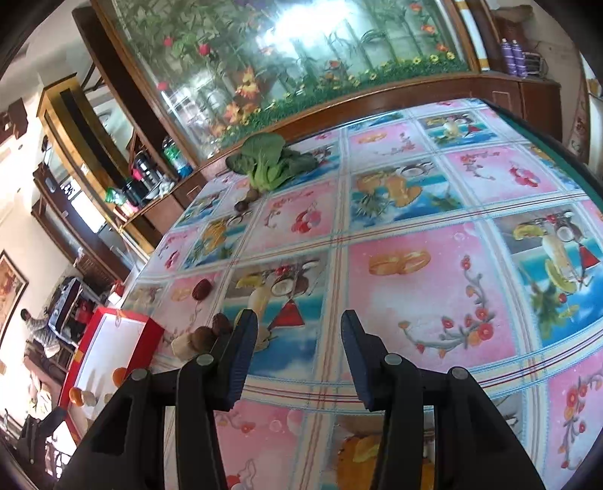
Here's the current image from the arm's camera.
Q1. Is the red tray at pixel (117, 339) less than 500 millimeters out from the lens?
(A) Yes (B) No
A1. A

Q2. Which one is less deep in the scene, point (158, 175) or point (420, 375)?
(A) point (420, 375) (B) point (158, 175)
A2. A

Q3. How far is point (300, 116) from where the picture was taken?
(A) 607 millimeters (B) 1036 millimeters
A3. B

